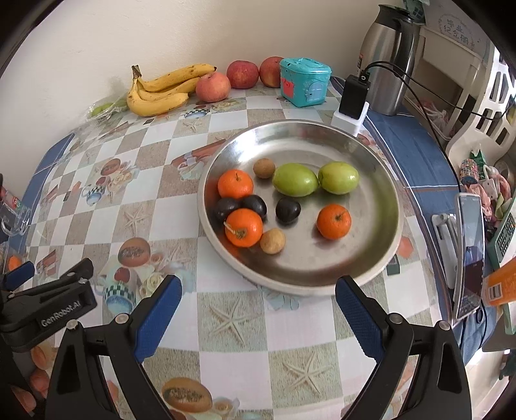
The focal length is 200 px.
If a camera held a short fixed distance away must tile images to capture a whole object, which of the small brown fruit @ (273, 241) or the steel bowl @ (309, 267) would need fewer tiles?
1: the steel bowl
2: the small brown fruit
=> 2: the small brown fruit
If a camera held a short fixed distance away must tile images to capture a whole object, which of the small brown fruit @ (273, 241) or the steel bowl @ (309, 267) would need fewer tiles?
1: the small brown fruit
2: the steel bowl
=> 1: the small brown fruit
